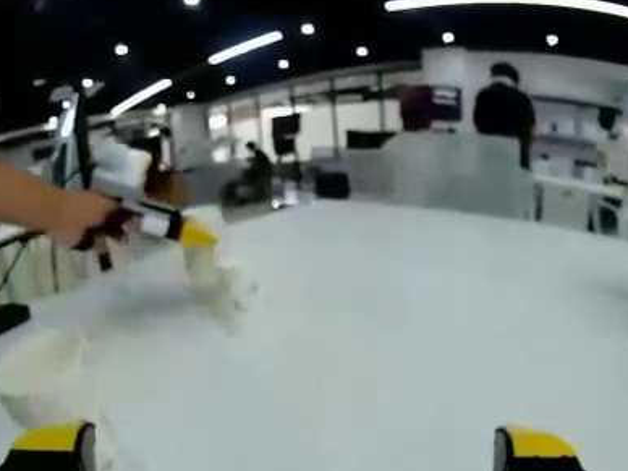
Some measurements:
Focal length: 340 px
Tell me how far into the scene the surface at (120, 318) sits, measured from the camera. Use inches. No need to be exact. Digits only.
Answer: 17
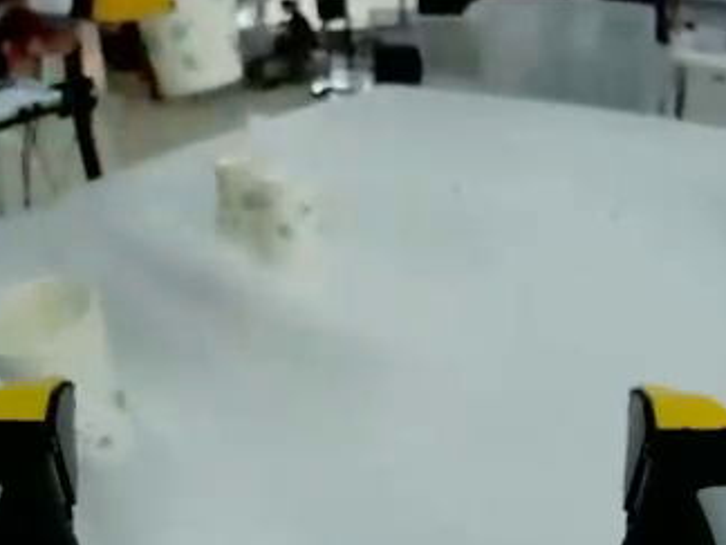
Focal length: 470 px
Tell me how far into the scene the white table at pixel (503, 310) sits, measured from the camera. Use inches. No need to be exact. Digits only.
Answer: 14
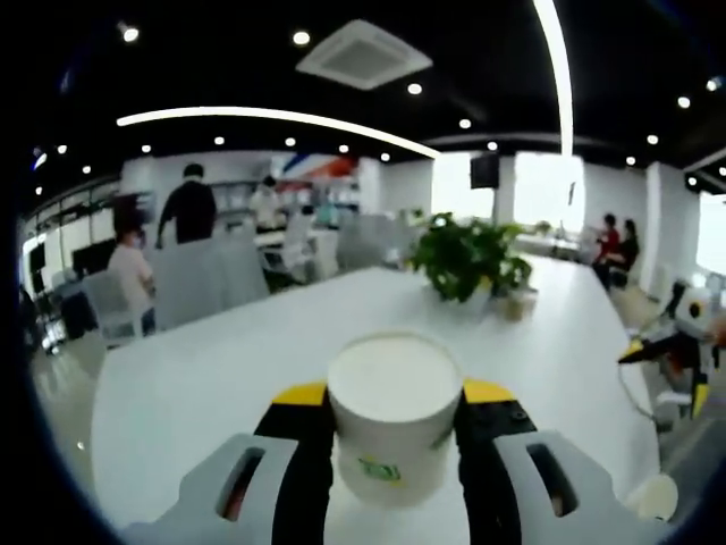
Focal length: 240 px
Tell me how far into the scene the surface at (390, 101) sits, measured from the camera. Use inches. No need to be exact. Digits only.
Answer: 127
